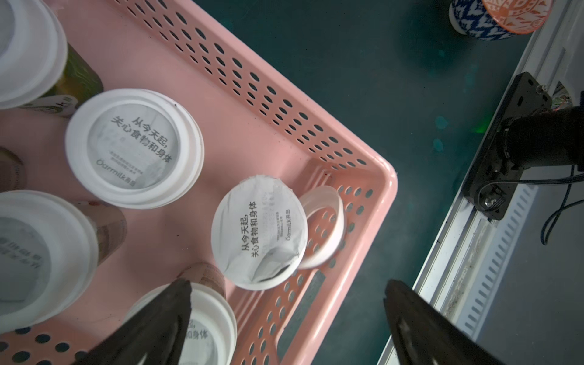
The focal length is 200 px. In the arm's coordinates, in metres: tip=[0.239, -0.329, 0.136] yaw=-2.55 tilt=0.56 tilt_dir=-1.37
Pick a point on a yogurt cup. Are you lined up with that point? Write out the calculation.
Yogurt cup: pixel (51, 252)
Where the gripper would land: (275, 262)
Gap right in the picture ≈ -0.120 m
Gap up in the picture ≈ 0.013 m
Picture right, in the arm's axes = (cos(yaw), sin(yaw)) = (cos(-2.55), sin(-2.55)) = (-0.830, -0.558)
Picture up, in the arm's axes = (-sin(yaw), cos(yaw)) = (0.558, -0.830)
Move = gap right × picture right + gap up × picture up = -0.120 × (-0.830, -0.558) + 0.013 × (0.558, -0.830) = (0.107, 0.056) m
Goal = tip + move = (0.239, -0.329) + (0.107, 0.056) = (0.346, -0.273) m
Length of the move = √(0.107² + 0.056²) = 0.121 m
Lined up (within 0.02 m)? 0.121 ≥ 0.02, so no
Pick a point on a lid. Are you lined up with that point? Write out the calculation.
Lid: pixel (134, 138)
Where the gripper would land: (275, 262)
Gap right in the picture ≈ -0.084 m
Gap up in the picture ≈ 0.074 m
Picture right, in the arm's axes = (cos(yaw), sin(yaw)) = (cos(-2.55), sin(-2.55)) = (-0.830, -0.558)
Picture up, in the arm's axes = (-sin(yaw), cos(yaw)) = (0.558, -0.830)
Move = gap right × picture right + gap up × picture up = -0.084 × (-0.830, -0.558) + 0.074 × (0.558, -0.830) = (0.111, -0.015) m
Goal = tip + move = (0.239, -0.329) + (0.111, -0.015) = (0.350, -0.344) m
Length of the move = √(0.111² + (-0.015)²) = 0.112 m
Lined up (within 0.02 m)? 0.112 ≥ 0.02, so no
